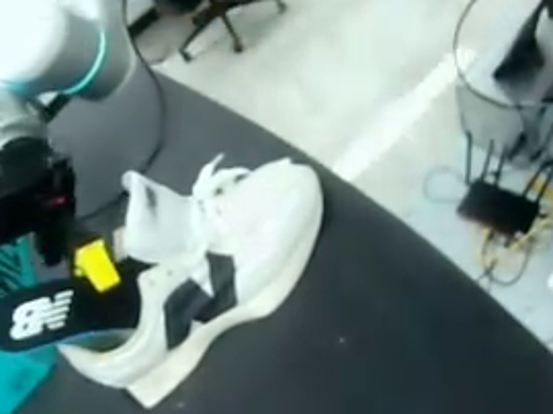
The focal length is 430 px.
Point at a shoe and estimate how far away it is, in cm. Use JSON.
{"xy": [226, 251], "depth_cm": 37.3}
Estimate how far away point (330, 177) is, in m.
0.440
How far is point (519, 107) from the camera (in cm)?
80.2
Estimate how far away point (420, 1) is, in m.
1.639
